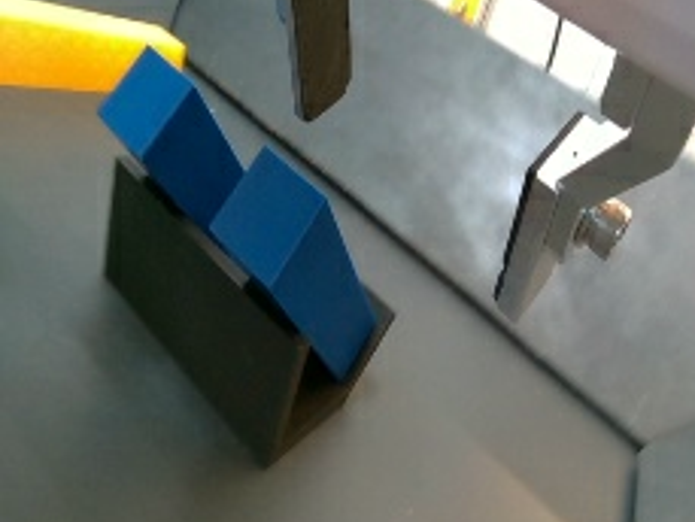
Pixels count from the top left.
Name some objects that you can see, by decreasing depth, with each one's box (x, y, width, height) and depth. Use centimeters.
1. black rectangular holder: [106, 158, 289, 306]; 19.5 cm
2. blue block: [100, 49, 143, 179]; 18.3 cm
3. blue block: [209, 149, 167, 230]; 15.9 cm

